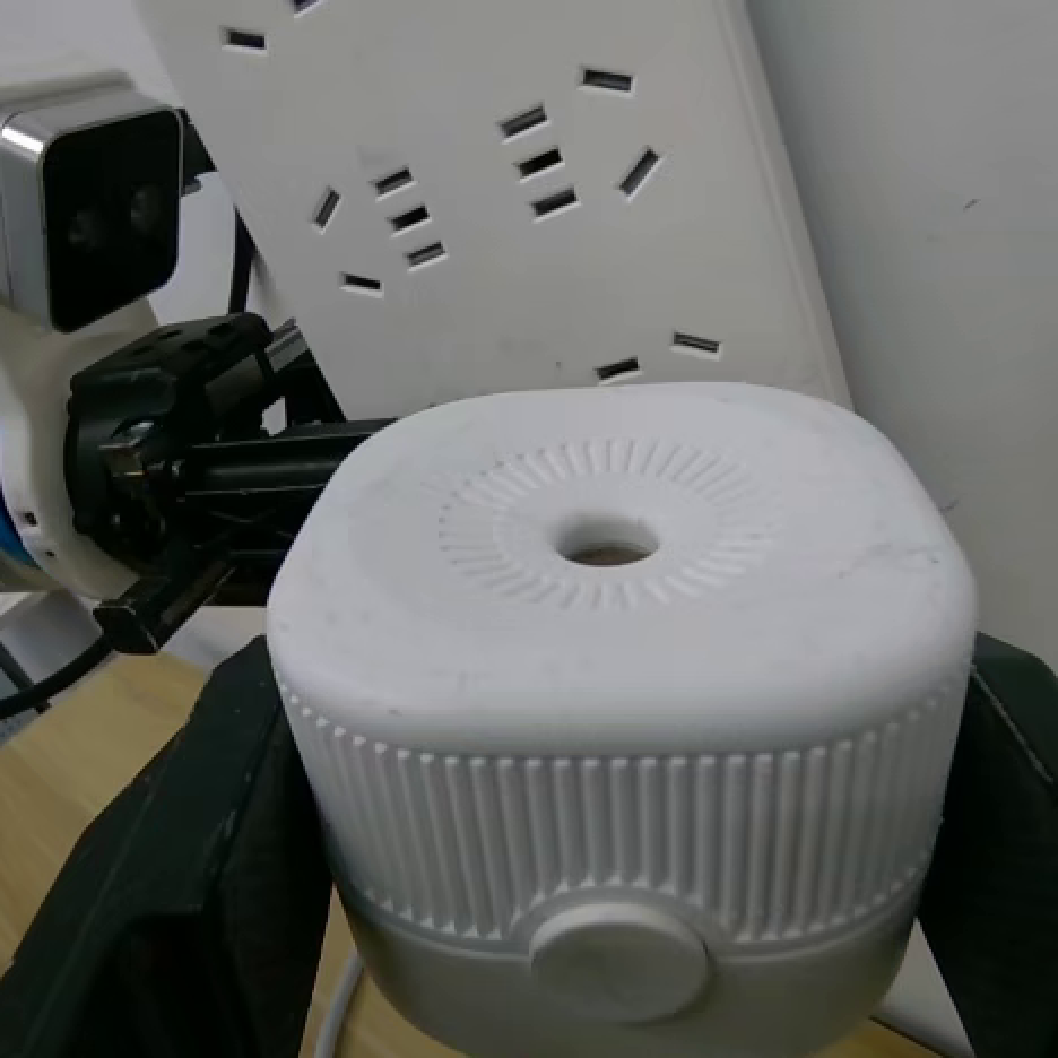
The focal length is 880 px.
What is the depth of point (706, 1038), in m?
0.072
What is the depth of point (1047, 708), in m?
0.071
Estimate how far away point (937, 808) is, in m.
0.070
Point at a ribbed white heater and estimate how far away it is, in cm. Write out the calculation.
Pixel: (622, 649)
Edges: (295, 726), (955, 726)
Size in pixels = 955 - 295 = 660 px
Physical size: about 4.9 cm
Depth = focal length * physical size / size in pixels = 880 * 4.9 / 660 = 6.5 cm
